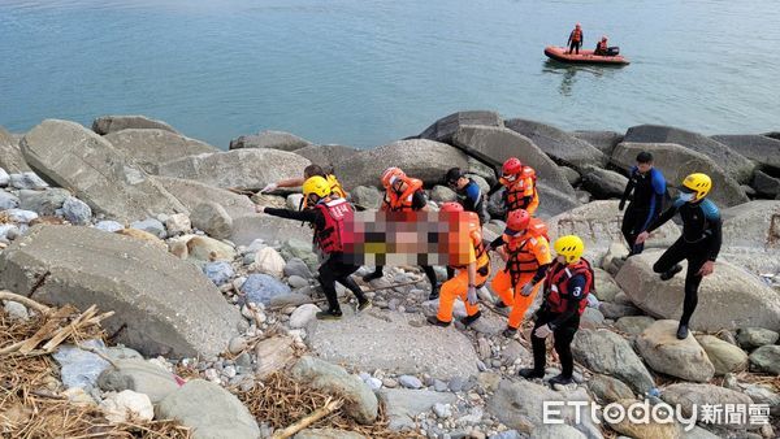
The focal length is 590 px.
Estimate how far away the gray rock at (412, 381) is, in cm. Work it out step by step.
Opposite edges: (398, 380), (422, 383)
True span ≈ 24.7 cm
Span in the image = sqrt((422 - 398)^2 + (383 - 380)^2) = 24 px
Depth = focal length * true span / span in the image = 590 * 24.7 / 24 = 607.2 cm
